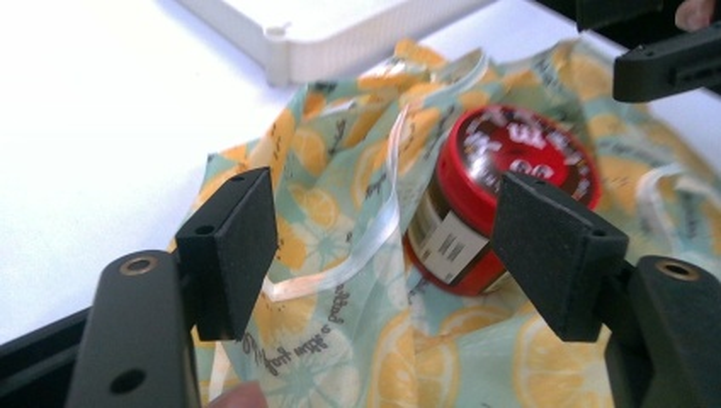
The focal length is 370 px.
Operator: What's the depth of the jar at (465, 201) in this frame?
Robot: 142 millimeters
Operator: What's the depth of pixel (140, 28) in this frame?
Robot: 278 millimeters
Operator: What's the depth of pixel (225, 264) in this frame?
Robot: 74 millimeters
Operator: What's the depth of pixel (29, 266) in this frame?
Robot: 166 millimeters
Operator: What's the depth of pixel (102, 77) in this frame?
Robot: 242 millimeters
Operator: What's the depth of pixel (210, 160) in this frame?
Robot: 193 millimeters
